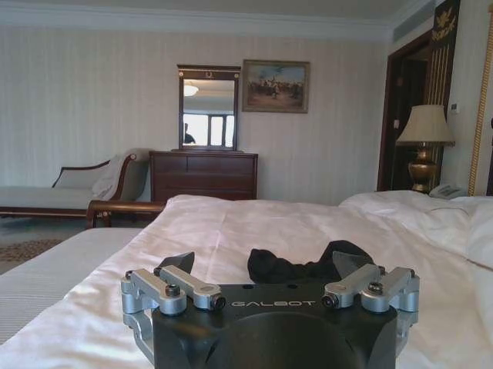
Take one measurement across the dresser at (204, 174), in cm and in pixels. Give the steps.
True size: about 113.6 cm
Opposite edges: (151, 176), (257, 174)
Apparent size = sqrt((257 - 151)^2 + (176 - 174)^2) = 106 px
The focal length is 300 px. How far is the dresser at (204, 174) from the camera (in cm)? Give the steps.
Distance = focal length * true size / apparent size = 300 * 113.6 / 106 = 321.5 cm
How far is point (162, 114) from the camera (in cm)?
365.4
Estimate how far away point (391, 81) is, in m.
3.56
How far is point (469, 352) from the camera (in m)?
0.47
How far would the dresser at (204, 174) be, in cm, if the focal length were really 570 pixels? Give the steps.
Distance = focal length * true size / apparent size = 570 * 113.6 / 106 = 610.9 cm
